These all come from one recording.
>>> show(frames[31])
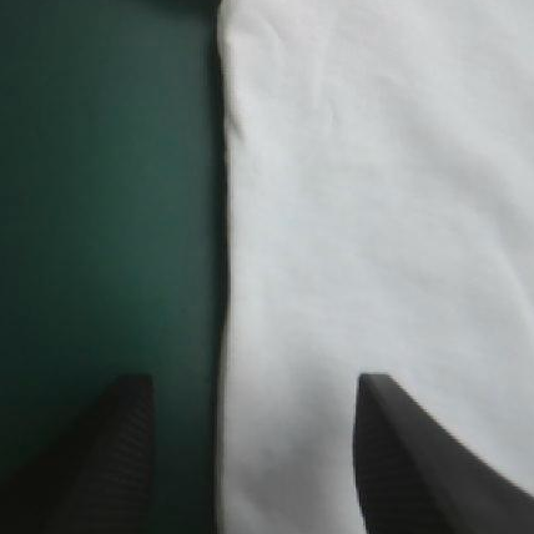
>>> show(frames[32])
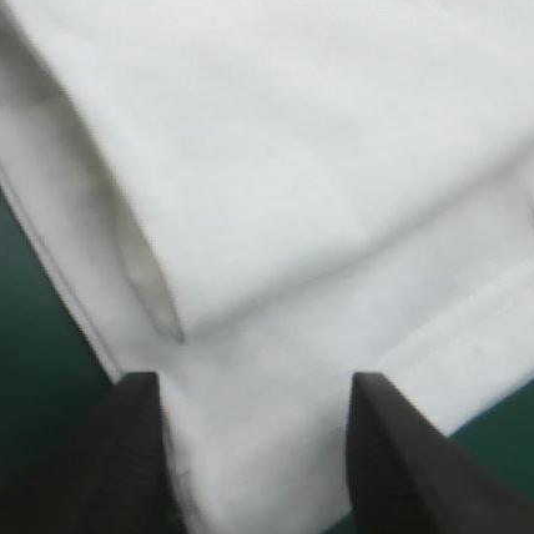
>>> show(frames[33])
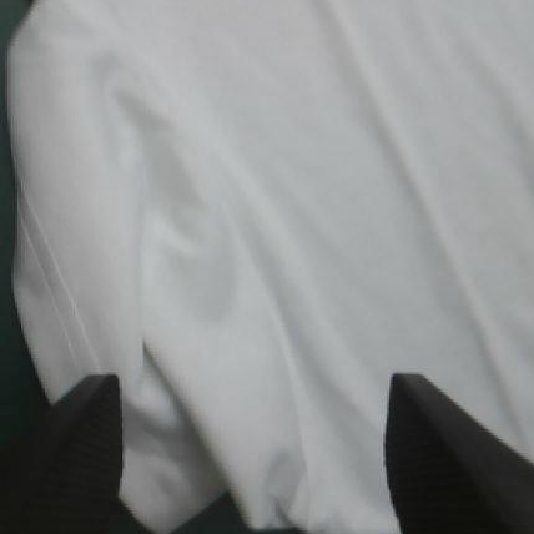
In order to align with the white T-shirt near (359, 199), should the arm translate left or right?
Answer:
right
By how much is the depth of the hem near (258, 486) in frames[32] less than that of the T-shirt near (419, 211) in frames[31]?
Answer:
2.6 centimeters
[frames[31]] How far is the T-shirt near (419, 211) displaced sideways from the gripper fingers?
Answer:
3.9 centimeters to the right
